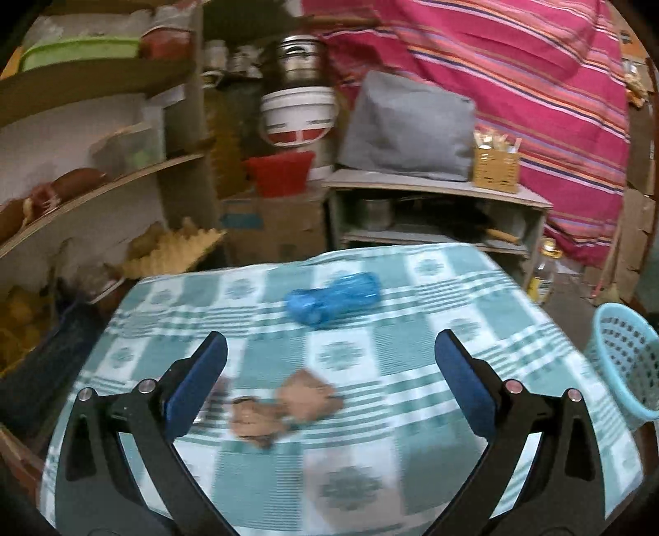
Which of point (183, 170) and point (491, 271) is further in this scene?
point (183, 170)

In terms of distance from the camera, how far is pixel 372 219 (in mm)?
891

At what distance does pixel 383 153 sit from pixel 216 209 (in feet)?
1.964

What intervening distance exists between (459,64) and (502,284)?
953 mm

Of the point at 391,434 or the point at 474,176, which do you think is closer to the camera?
the point at 391,434

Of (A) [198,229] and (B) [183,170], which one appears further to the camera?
(A) [198,229]

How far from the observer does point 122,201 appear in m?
0.600

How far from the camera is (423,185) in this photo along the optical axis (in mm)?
685

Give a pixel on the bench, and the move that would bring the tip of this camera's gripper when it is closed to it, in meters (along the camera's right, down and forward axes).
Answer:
[439,183], offset (0.347, -0.284, 0.590)

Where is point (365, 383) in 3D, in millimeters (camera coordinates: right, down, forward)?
(37, 125, 242)

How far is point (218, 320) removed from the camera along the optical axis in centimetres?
33.9

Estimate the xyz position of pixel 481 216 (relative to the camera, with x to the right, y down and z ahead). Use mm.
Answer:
(557, -169, 805)

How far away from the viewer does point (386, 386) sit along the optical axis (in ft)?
0.770

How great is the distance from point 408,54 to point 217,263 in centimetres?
114.6

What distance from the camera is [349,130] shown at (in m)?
0.868

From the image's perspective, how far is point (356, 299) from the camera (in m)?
0.324

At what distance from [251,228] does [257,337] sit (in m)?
0.526

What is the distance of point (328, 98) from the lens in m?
0.836
